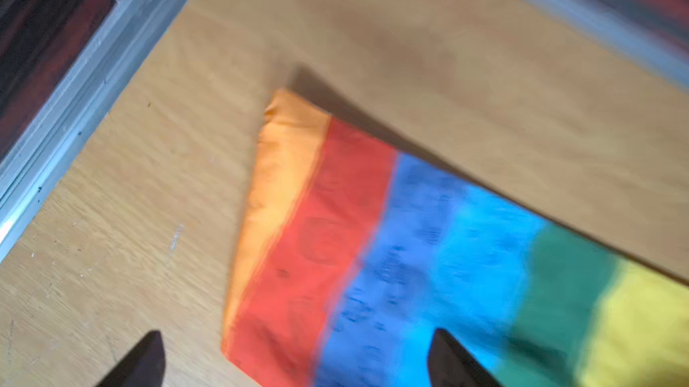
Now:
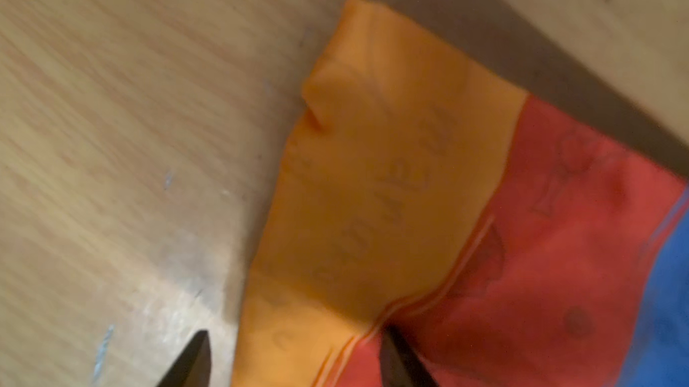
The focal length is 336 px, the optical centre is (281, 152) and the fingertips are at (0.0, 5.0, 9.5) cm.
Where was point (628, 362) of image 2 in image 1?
[388, 220]
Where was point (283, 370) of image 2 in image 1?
[252, 241]
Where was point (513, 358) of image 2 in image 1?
[341, 214]
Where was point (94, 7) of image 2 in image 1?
[191, 95]
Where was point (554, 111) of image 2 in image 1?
[341, 121]
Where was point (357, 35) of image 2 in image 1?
[278, 97]
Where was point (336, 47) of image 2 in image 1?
[272, 100]
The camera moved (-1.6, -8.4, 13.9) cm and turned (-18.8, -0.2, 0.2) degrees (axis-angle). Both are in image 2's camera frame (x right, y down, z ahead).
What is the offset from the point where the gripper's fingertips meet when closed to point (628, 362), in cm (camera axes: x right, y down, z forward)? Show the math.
Same point in image 1: (388, 220)
Lens distortion: small
With the camera's turn undone = (388, 220) rotated by (18.8, 0.2, -0.2) degrees = (388, 108)
Disparity in y = 108 - 362 = -254 px
Pixels from centre = 108 - 152 = -44 px
Depth = (focal length · move down - pixels from centre · move ahead) / disparity = (336 · (-8.4) - (-44) · 13.9) / (-254) = (-2822.4 - (-611.6)) / (-254) = -2210.8 / (-254) = 8.7 cm
Right of the camera ≈ 9.1 cm
Down from the camera ≈ 5.1 cm
Offset = (right, down, depth) - fingertips = (9.1, 5.1, 8.7) - (0.0, 5.0, 9.5) = (9.1, 0.1, -0.8) cm
Between the fingers? no
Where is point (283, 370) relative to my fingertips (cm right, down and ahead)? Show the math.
Same point in image 1: (252, 241)
Lens distortion: small
With the camera's turn undone = (252, 241) rotated by (18.8, 0.2, -0.2) degrees = (254, 129)
Disparity in y = 129 - 370 = -241 px
Pixels from centre = 129 - 152 = -23 px
Depth = (focal length · move down - pixels from centre · move ahead) / disparity = (336 · (-8.4) - (-23) · 13.9) / (-241) = (-2822.4 - (-319.7)) / (-241) = -2502.7 / (-241) = 10.4 cm
Right of the camera ≈ 0.1 cm
Down from the camera ≈ 6.4 cm
Offset = (right, down, depth) - fingertips = (0.1, 6.4, 10.4) - (0.0, 5.0, 9.5) = (0.1, 1.4, 0.9) cm
Between the fingers? maybe
